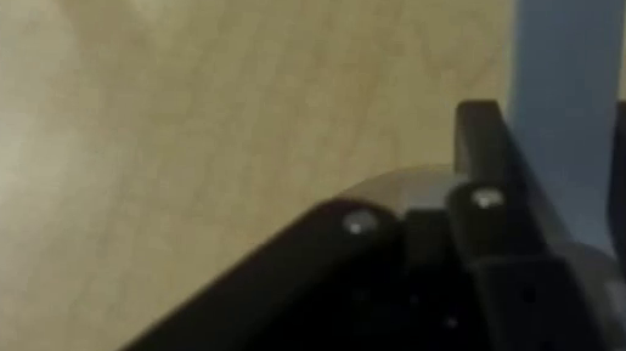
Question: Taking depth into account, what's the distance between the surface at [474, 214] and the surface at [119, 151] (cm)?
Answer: 15.2 cm

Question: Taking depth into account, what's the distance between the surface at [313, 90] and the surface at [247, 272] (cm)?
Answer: 15.5 cm

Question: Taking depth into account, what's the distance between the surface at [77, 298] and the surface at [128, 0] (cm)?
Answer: 8.6 cm

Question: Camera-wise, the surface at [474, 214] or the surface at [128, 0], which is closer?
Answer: the surface at [474, 214]

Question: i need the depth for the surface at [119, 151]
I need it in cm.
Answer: 25.6 cm

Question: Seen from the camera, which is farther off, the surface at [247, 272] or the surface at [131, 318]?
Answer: the surface at [131, 318]

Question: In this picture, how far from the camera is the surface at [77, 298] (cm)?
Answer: 24.7 cm

